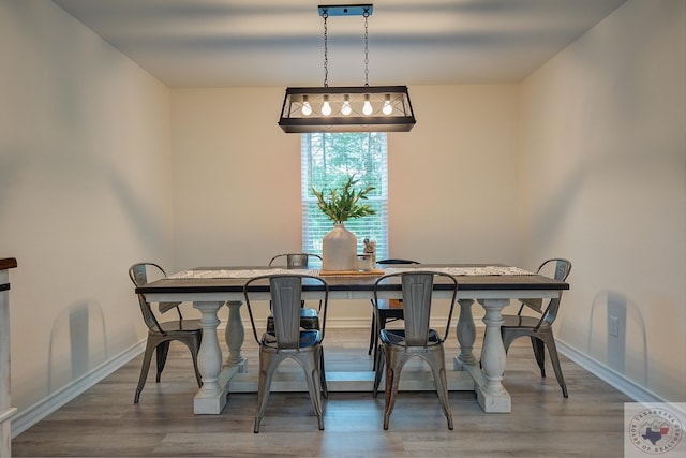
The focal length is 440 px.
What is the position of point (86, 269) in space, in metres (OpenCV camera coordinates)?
(-1.86, 0.30, 3.23)

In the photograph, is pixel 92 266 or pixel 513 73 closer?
pixel 92 266

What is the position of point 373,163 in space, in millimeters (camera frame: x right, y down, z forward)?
(329, -705, 4793)

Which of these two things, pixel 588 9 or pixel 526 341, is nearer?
pixel 588 9

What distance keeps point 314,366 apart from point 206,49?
271cm

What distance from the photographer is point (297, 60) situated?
156 inches

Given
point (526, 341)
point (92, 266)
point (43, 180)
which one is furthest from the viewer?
point (526, 341)

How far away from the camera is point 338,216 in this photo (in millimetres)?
3150

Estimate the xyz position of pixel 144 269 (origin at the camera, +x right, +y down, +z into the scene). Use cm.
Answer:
(-144, 30, 323)

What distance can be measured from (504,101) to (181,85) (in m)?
3.42

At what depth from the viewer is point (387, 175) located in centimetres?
478

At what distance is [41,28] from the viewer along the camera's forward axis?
2.77m

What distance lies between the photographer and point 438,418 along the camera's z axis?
263 centimetres

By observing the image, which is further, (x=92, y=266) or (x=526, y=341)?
(x=526, y=341)

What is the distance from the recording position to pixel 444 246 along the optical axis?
4.79 m

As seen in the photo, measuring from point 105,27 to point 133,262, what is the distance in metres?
1.90

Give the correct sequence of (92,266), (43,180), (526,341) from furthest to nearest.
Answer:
1. (526,341)
2. (92,266)
3. (43,180)

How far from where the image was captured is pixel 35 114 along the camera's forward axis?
8.90ft

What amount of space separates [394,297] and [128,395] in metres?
1.97

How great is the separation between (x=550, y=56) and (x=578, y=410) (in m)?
2.95

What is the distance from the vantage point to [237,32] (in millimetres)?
3346

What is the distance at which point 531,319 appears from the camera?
318cm

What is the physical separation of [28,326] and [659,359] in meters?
3.77
